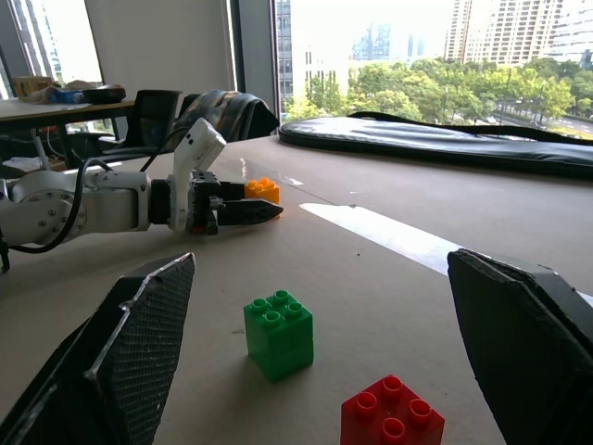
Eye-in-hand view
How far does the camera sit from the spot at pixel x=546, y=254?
About 0.33 metres.
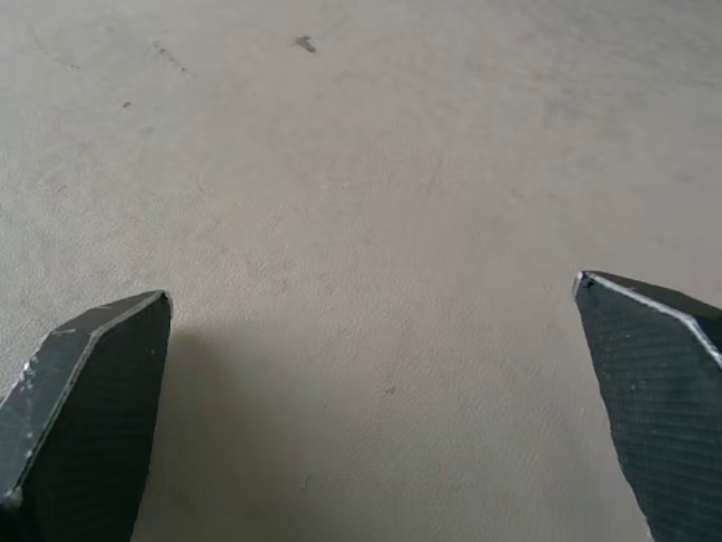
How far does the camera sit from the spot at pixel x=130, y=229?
About 0.12 metres.
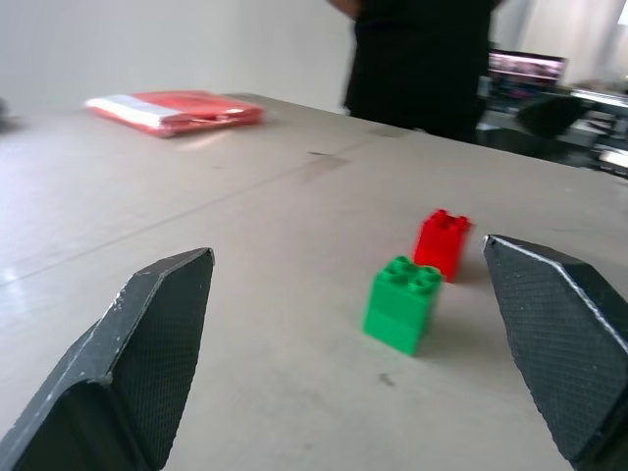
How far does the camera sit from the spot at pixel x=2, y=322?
About 0.20 metres.
